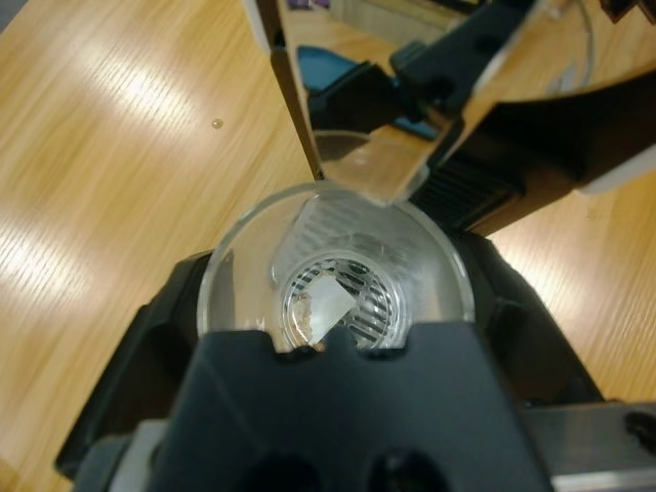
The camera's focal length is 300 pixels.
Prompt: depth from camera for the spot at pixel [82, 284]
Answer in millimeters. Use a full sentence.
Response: In this image, the depth of the spot at pixel [82, 284] is roughly 197 millimeters.

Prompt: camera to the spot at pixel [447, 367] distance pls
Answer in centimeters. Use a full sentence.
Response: In this image, the depth of the spot at pixel [447, 367] is roughly 5.0 centimeters.

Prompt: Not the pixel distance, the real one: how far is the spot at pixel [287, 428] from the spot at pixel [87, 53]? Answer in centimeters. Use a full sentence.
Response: Between the spot at pixel [287, 428] and the spot at pixel [87, 53], the distance is 31.9 centimeters.

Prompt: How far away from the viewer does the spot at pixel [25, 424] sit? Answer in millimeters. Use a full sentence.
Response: The spot at pixel [25, 424] lies at roughly 184 millimeters from the camera.

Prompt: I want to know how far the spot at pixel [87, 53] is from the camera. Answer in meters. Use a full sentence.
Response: From where the picture was taken, the spot at pixel [87, 53] is about 0.227 meters away.

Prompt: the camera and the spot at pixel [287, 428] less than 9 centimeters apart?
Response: Yes.

